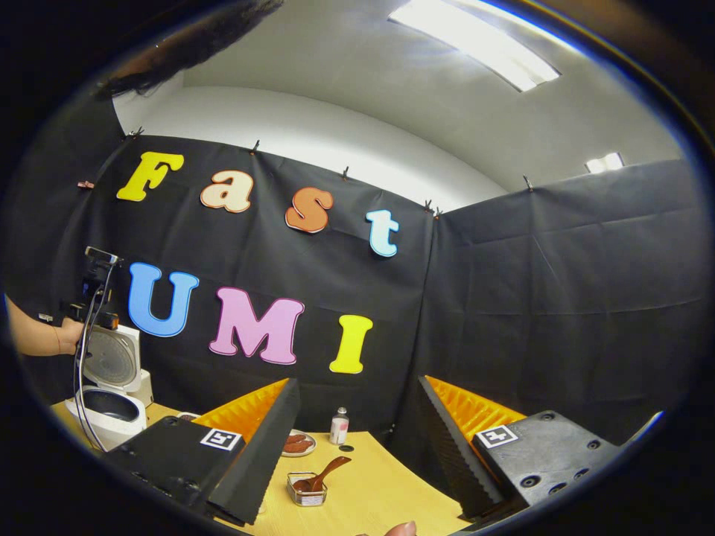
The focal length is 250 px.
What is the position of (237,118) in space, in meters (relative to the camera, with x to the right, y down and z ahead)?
(-0.759, -1.074, 1.061)

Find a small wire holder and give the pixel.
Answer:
[306, 496]

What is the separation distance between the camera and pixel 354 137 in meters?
1.62

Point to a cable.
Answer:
[79, 373]

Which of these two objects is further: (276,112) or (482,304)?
(276,112)

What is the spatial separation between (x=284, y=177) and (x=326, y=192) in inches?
9.55

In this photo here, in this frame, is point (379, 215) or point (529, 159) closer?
point (379, 215)

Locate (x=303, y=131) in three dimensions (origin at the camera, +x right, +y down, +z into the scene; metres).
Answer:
(-0.371, -1.066, 1.350)

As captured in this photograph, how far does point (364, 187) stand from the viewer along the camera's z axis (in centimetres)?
132.9

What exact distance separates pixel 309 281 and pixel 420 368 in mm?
706

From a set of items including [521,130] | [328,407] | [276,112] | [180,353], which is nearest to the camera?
[180,353]

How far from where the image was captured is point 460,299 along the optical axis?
3.456ft

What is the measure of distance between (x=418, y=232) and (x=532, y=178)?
2.21m

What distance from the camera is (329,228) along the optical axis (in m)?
1.13

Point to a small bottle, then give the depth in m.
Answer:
(339, 425), 0.647 m

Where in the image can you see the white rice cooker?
[112,406]

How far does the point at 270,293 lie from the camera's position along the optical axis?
92.2 cm

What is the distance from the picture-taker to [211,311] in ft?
2.61

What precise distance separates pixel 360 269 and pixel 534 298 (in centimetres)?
79.8

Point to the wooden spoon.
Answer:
[338,464]

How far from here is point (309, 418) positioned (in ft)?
2.70

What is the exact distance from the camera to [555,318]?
622 millimetres

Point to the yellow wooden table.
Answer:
[386, 484]
